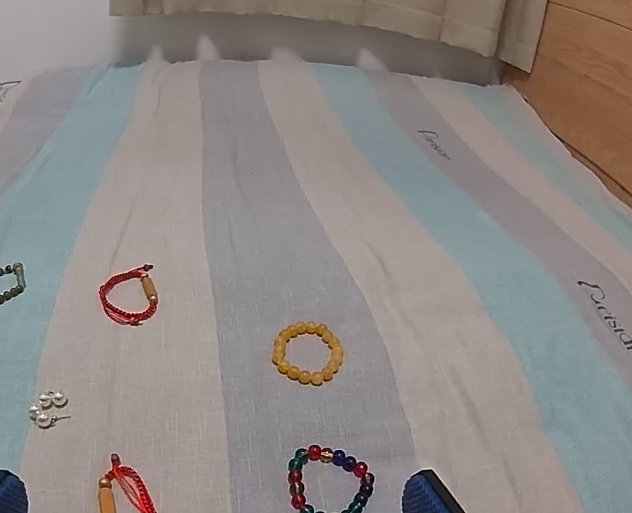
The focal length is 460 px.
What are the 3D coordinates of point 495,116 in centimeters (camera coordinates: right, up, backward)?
(47.9, 38.1, -112.1)

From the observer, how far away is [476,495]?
0.904 ft

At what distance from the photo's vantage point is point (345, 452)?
28.9 centimetres

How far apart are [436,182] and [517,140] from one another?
431mm

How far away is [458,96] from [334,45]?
0.378 metres

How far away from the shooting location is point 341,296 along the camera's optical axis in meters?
0.432

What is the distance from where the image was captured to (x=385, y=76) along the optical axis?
1.266 metres

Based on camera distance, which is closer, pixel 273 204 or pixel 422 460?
pixel 422 460

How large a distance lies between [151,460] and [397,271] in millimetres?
319

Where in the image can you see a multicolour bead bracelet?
(331, 488)

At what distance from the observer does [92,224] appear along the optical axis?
1.573 ft

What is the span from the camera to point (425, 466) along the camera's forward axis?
0.291 metres

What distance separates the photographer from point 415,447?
303mm

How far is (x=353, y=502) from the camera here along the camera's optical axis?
10.10 inches

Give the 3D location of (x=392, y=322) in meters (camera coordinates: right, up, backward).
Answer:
(0.070, -0.057, -0.413)

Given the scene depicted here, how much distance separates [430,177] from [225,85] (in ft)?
1.817

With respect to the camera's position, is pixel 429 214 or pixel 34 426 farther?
pixel 429 214

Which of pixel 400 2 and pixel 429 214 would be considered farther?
pixel 400 2
